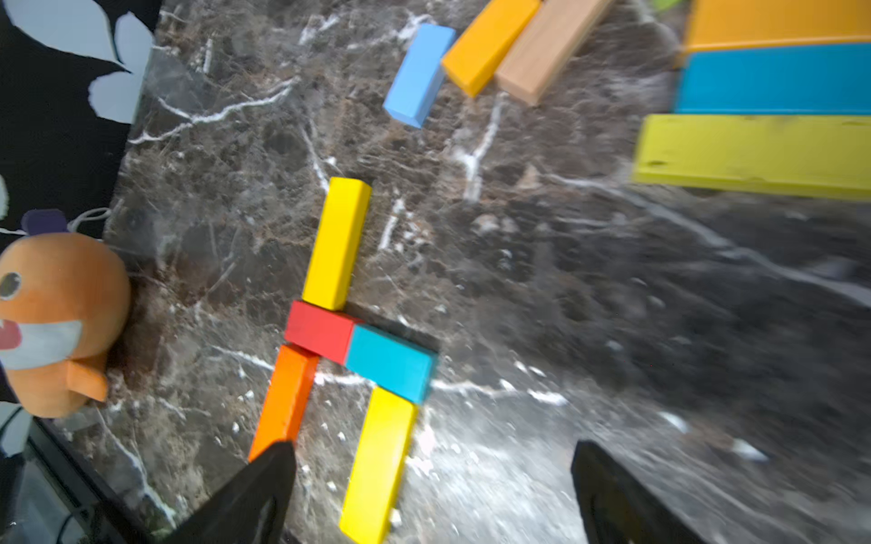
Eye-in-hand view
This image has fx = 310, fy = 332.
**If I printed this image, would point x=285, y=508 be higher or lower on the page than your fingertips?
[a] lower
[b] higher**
a

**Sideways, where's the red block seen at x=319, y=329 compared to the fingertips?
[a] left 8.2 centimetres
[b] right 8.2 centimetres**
a

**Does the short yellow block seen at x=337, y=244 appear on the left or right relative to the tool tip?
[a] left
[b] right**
a

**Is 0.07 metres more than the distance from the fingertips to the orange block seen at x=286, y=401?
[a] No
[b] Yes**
a

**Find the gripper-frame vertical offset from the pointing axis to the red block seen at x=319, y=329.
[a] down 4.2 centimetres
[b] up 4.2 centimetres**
a

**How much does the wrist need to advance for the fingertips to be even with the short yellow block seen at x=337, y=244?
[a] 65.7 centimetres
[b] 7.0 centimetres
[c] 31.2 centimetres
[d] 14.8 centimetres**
d

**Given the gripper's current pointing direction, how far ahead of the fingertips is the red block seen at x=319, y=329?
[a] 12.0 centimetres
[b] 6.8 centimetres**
a

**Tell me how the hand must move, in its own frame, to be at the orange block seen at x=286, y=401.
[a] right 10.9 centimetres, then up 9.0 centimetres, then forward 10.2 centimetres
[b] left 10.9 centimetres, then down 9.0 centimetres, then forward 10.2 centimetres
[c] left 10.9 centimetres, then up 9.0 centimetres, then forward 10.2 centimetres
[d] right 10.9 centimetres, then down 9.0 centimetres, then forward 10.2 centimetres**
b

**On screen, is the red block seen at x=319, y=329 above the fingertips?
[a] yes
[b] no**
a

